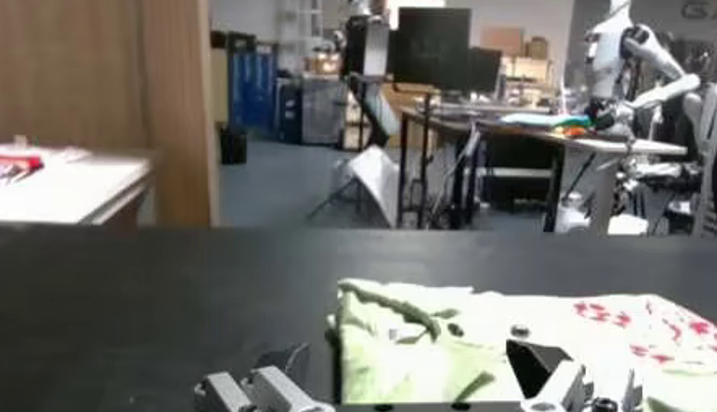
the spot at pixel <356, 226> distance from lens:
3.405 m
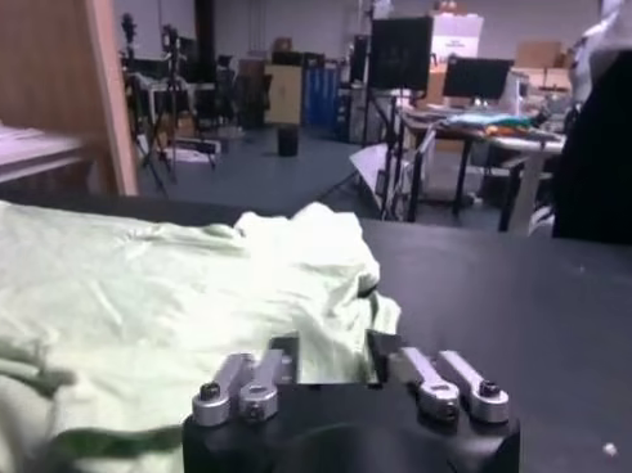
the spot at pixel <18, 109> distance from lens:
1.433 m
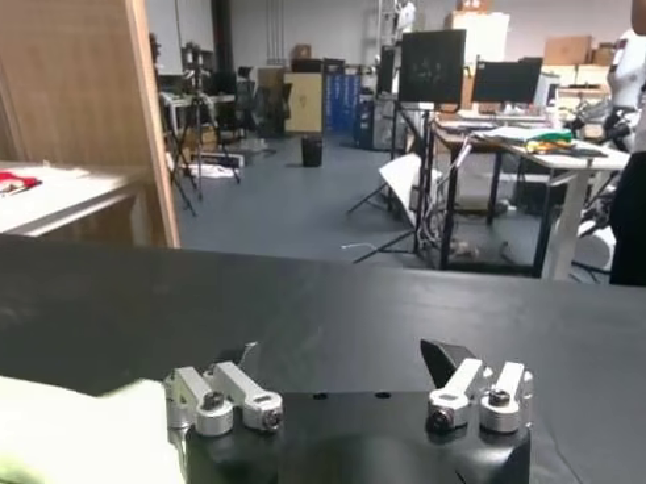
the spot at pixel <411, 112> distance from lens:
3.577 m
